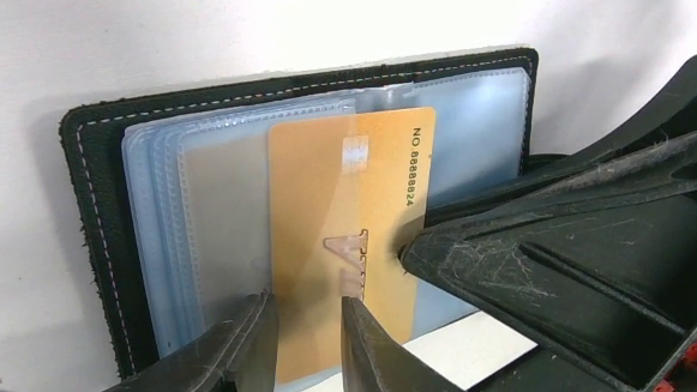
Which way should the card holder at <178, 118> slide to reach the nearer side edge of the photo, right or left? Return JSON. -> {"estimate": "left"}
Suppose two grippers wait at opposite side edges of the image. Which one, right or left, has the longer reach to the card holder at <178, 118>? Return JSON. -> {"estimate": "right"}
